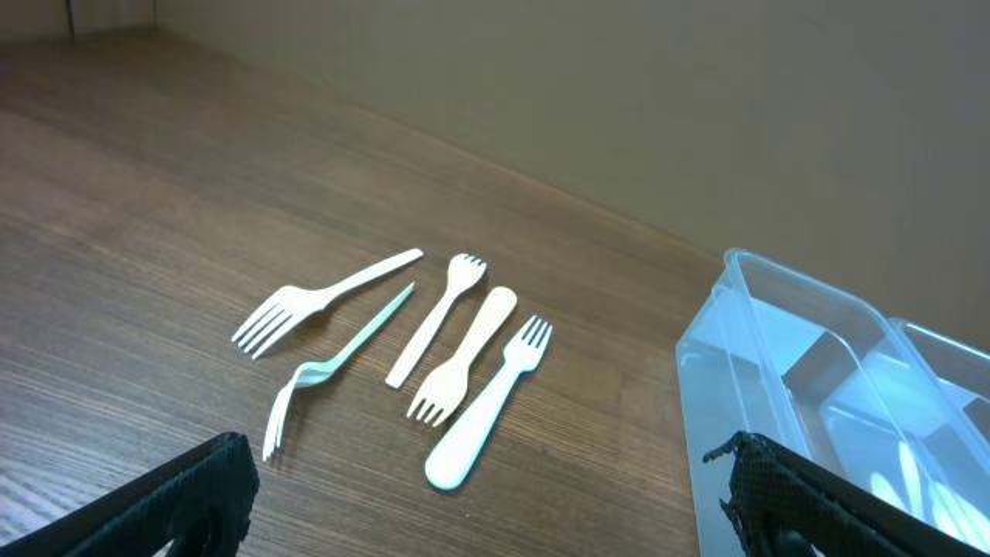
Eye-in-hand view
Vertical gripper aim correction toward the thin white handle at x=452, y=458 (wrist cam): Down
lateral gap from the fingertips to the thin white handle at x=452, y=458: Left by 24 millimeters
the white utensil at x=441, y=392 sideways distance from gripper: Left by 33 millimeters
side shift to align with the white fork at x=294, y=302: Left by 126 millimeters
